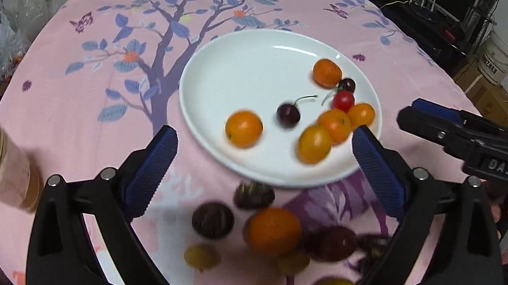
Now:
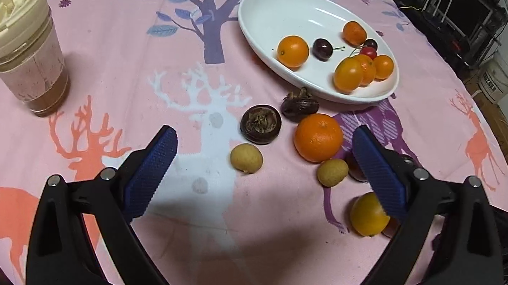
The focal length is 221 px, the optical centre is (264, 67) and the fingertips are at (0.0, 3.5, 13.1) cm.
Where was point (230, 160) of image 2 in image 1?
[185, 258]
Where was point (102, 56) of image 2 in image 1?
[61, 150]
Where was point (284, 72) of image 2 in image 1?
[230, 166]
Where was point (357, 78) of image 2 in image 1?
[324, 147]
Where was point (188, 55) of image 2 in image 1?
[137, 142]
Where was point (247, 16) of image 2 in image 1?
[190, 88]
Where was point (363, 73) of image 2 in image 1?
[332, 138]
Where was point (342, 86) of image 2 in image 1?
[308, 159]
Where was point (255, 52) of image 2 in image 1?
[198, 142]
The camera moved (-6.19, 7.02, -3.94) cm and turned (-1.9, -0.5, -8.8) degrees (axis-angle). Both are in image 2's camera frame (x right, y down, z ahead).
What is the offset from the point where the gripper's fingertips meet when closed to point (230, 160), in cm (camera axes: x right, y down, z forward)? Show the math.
Same point in image 1: (185, 258)
Lens distortion: too large to triangulate
Depth by eye ≈ 16.8 cm
Right of the camera ≈ -2.8 cm
Down from the camera ≈ 7.6 cm
Offset = (right, down, depth) − fingertips = (-2.8, 7.6, 16.8) − (0.0, 3.5, 13.1) = (-2.8, 4.1, 3.7) cm
Is that point where the fingertips would close? no
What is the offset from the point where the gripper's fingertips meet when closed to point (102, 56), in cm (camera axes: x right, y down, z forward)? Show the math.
Same point in image 1: (61, 150)
Lens distortion: too large to triangulate
Depth by eye ≈ 20.9 cm
Right of the camera ≈ -19.1 cm
Down from the camera ≈ -1.4 cm
Offset = (right, down, depth) − fingertips = (-19.1, -1.4, 20.9) − (0.0, 3.5, 13.1) = (-19.1, -4.9, 7.8) cm
Is that point where the fingertips would close? no
